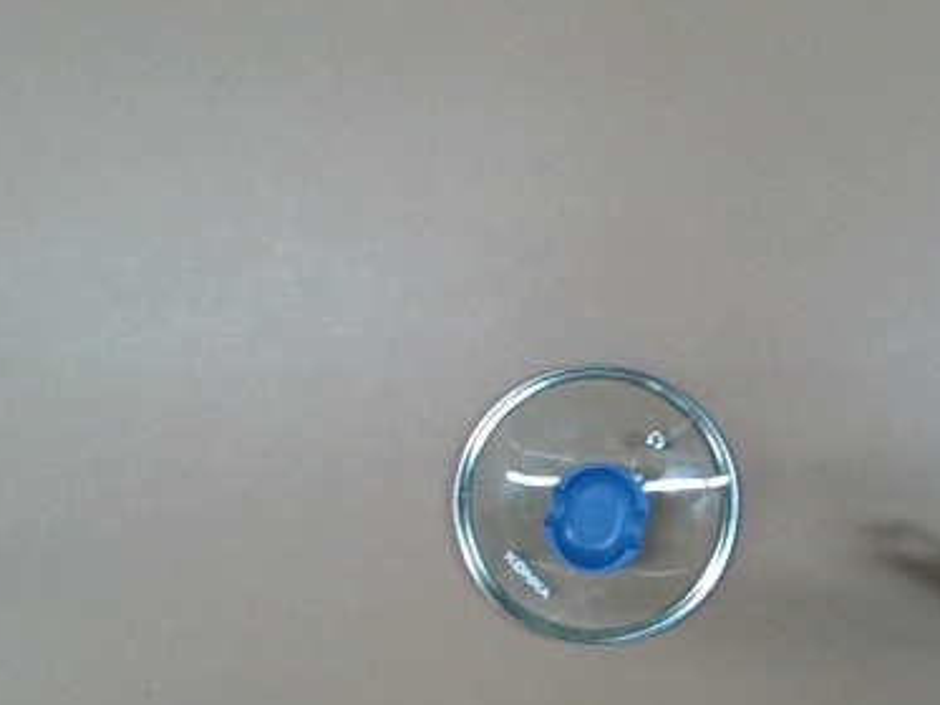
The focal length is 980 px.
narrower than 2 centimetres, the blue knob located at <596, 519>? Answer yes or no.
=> No.
